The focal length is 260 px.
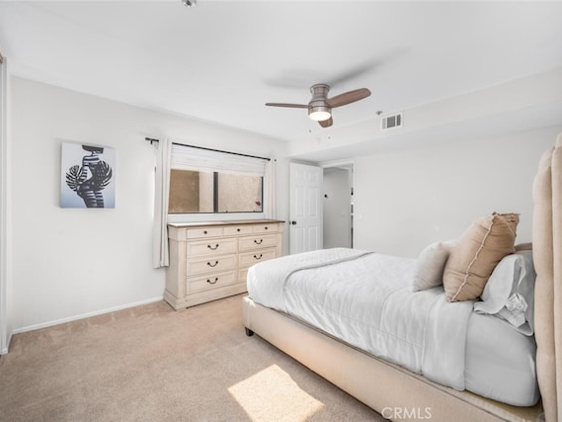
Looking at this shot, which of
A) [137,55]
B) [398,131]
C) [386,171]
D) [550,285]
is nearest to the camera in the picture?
[550,285]

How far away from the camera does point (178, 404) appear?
5.75 ft

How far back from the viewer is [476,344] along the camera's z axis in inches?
46.3

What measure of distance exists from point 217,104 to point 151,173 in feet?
4.20

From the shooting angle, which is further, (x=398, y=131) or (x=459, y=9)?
(x=398, y=131)

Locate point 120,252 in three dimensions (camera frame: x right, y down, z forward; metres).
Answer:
(-2.00, 0.52, 3.41)

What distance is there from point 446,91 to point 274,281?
2738mm

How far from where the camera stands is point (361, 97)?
2327 millimetres

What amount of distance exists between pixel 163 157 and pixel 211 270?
1.64m

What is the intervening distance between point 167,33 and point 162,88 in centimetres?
104

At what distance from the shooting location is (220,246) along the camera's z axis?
3.72 metres

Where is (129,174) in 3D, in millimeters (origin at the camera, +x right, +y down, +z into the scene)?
(-1910, -466, 3444)

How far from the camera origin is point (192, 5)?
67.7 inches

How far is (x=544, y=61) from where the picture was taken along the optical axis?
2.17 meters

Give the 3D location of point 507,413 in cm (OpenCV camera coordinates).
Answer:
(98, 88, 109)

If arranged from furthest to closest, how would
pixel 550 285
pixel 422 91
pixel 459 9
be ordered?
1. pixel 422 91
2. pixel 459 9
3. pixel 550 285

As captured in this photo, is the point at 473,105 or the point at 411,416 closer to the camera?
the point at 411,416

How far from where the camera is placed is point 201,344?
8.20 feet

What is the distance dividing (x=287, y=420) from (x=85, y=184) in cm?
315

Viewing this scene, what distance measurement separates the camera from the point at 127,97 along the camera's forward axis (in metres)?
3.23

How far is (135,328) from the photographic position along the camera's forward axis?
286 cm

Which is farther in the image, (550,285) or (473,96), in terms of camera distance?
(473,96)

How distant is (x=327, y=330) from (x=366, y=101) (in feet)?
8.59
